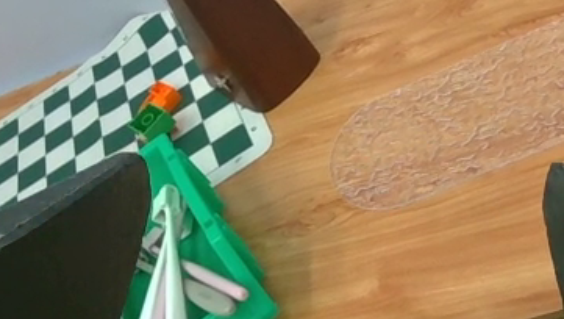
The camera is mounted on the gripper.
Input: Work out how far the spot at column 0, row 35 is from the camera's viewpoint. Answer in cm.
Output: roughly 89.8cm
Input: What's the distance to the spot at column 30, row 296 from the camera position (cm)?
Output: roughly 10.5cm
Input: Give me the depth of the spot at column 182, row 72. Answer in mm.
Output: roughly 762mm
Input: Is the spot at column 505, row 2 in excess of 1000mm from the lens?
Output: no
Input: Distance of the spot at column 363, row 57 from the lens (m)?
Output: roughly 0.628m
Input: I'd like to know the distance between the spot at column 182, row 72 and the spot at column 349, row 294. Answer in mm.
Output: roughly 373mm
